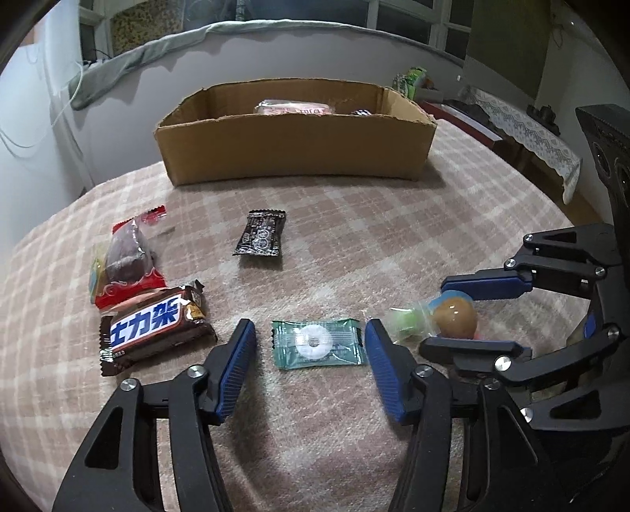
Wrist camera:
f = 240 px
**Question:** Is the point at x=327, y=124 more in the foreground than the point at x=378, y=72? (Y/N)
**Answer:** Y.

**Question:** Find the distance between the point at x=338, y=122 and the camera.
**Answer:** 16.6 cm.

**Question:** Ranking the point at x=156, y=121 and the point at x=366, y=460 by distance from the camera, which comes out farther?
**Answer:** The point at x=156, y=121.

